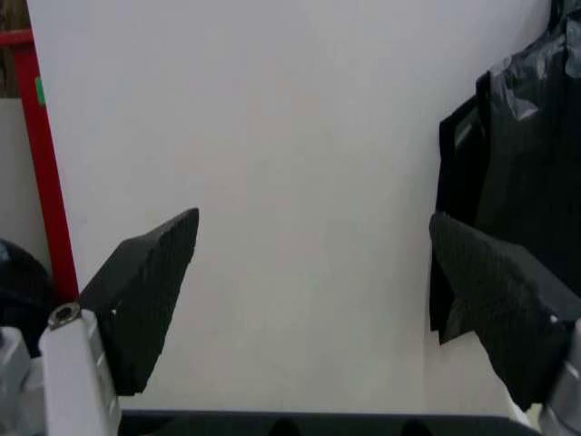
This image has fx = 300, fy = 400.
<question>Pixel column 425, row 298 to pixel column 349, row 262, how far (inches)? Reply in plain English.</question>
<answer>roughly 5.7 in</answer>
<question>Can you tell me which is farther away, pixel column 152, row 147 or pixel column 536, row 351? Reply in plain English.</question>
<answer>Pixel column 152, row 147 lies farther out.</answer>
<question>Compute the depth of pixel column 349, row 262 in camera coordinates. (Unit: inches) Reply in plain English.</question>
<answer>19.7 in from the camera.</answer>
<question>Please give distance of pixel column 536, row 351 from pixel column 152, row 147. (Unit: inches) Reply in plain English.</question>
<answer>approx 19.4 in</answer>
<question>Judging from the image, how far is pixel column 294, row 70 from pixel column 461, row 330 (inches)? Reply in plain English.</question>
<answer>Looks like 16.2 in.</answer>
<question>Work out how far pixel column 294, row 70 is from the camera's viewpoint. (Unit: inches) Reply in plain English.</question>
<answer>That's 17.1 in.</answer>
